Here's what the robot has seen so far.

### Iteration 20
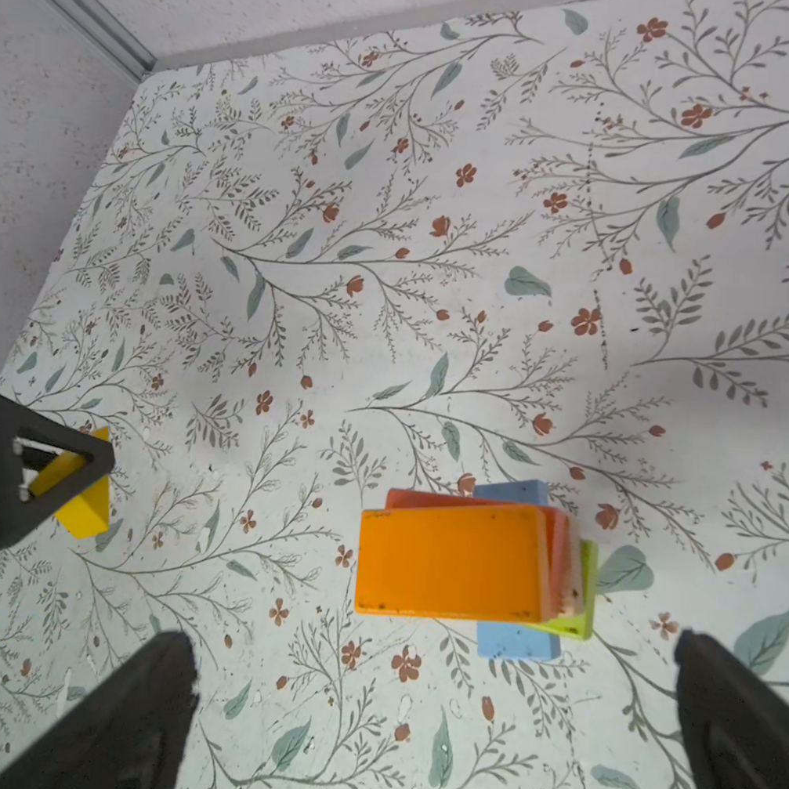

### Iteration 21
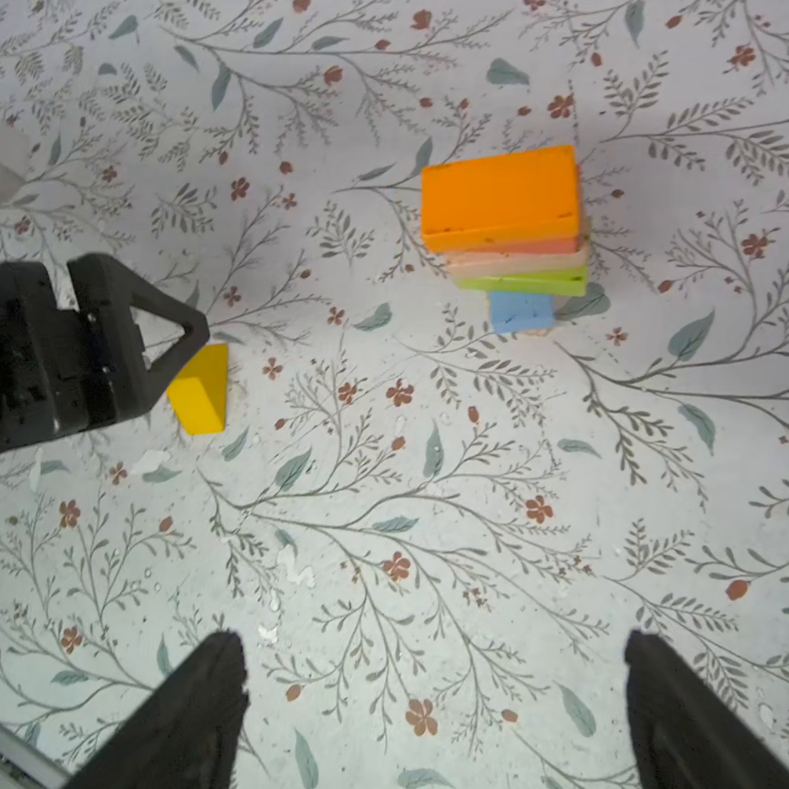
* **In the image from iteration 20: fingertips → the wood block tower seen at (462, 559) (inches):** 2
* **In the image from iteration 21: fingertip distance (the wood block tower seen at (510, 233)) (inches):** 6
